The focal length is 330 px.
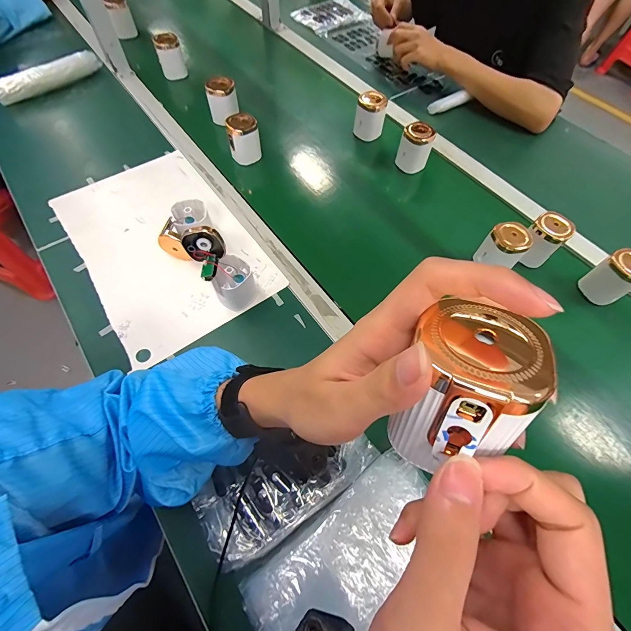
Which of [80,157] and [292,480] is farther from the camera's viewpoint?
[80,157]

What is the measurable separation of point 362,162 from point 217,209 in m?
0.354

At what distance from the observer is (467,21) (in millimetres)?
830

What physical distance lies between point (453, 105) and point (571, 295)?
0.484m

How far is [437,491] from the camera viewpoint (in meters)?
0.128

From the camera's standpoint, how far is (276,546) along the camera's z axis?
35.7 centimetres

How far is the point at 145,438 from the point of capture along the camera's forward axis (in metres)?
0.283

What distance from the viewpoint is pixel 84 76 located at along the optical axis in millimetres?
782

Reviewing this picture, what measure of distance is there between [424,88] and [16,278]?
1749mm

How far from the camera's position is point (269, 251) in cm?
56.5

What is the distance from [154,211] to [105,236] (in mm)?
92

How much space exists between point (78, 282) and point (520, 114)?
38.55 inches

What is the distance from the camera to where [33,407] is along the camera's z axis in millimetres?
270

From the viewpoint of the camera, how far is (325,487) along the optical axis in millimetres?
383

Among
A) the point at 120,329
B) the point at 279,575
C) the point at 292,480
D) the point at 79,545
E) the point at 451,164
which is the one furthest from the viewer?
the point at 451,164

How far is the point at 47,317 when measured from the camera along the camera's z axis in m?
1.679

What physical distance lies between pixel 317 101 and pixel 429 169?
2.016 feet

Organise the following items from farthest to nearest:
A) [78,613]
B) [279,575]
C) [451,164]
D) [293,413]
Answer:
[451,164], [279,575], [78,613], [293,413]

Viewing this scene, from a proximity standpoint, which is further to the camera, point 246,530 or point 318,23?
point 318,23

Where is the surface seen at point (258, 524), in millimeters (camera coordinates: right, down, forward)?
(-63, 230, 366)

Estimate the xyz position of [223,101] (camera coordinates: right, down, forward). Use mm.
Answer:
(-192, -445, 690)

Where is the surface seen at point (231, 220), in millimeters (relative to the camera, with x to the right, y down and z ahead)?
(-148, -166, 581)
